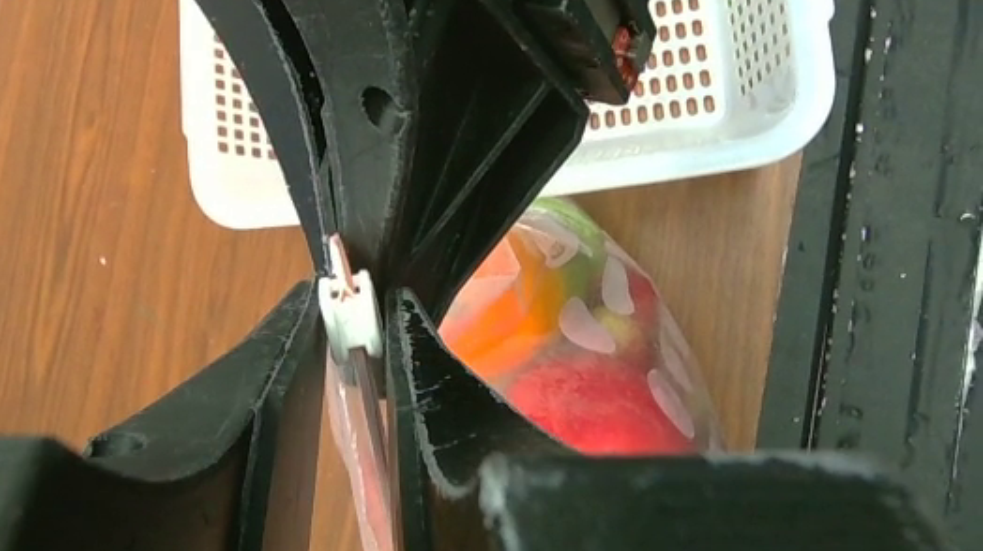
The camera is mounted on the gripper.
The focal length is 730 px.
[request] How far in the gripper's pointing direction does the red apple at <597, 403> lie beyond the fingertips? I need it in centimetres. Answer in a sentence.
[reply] Ignoring sideways offset, the red apple at <597, 403> is ahead of the fingertips along the gripper's axis by 2.3 centimetres.
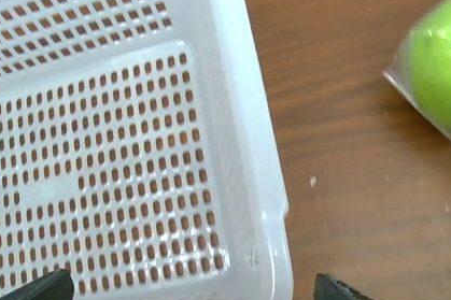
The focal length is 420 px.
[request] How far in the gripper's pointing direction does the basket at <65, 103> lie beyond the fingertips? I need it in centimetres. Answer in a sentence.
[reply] Ignoring sideways offset, the basket at <65, 103> is ahead of the fingertips along the gripper's axis by 21.6 centimetres.
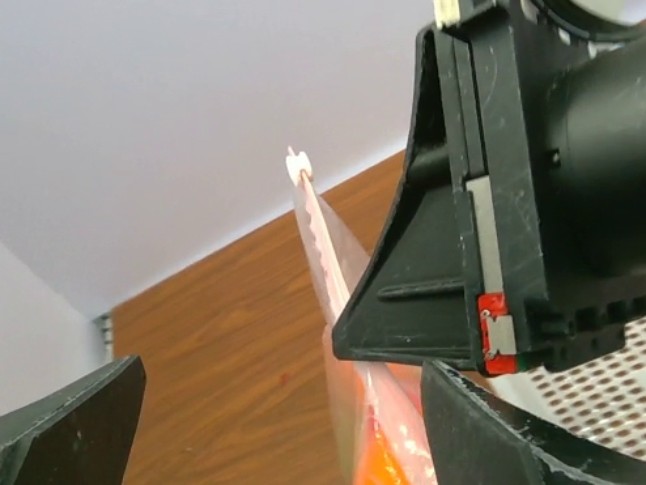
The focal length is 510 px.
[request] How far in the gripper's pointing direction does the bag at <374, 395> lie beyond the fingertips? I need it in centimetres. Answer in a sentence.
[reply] Ignoring sideways offset, the bag at <374, 395> is ahead of the fingertips along the gripper's axis by 1.5 centimetres.
